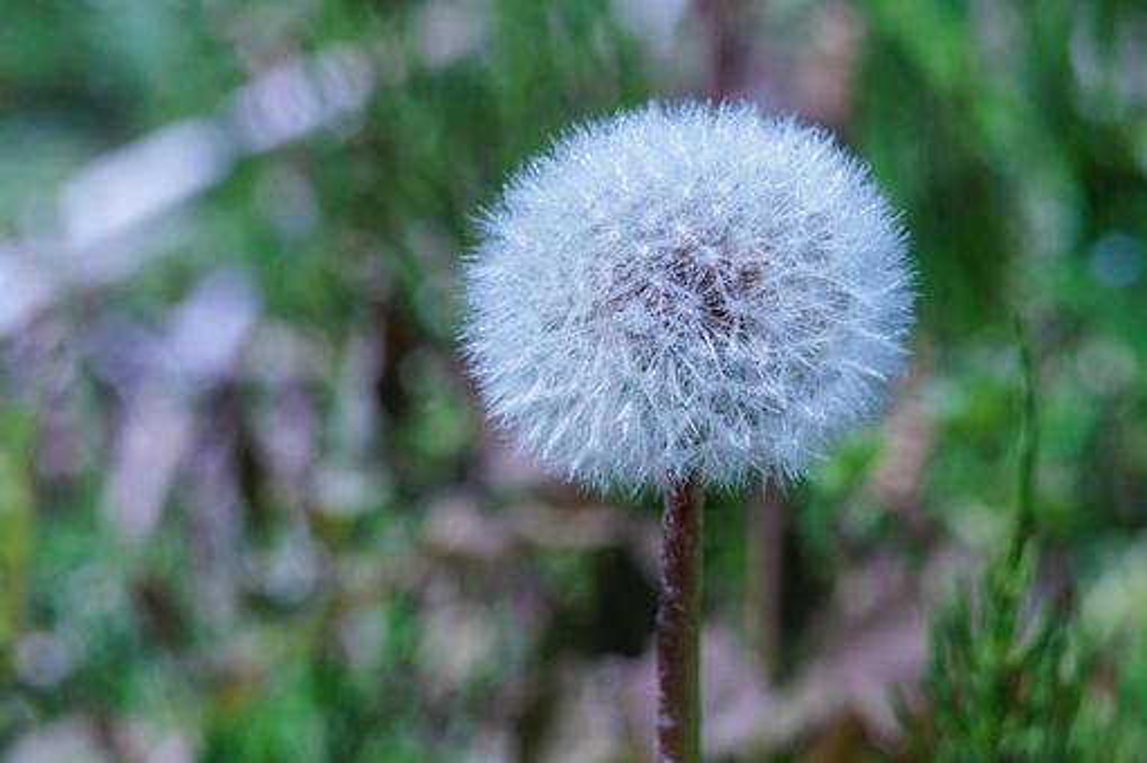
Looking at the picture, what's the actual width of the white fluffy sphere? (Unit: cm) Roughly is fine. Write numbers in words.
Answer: Four centimetres.
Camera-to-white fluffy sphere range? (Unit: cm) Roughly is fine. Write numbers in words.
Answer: Twenty-four centimetres.
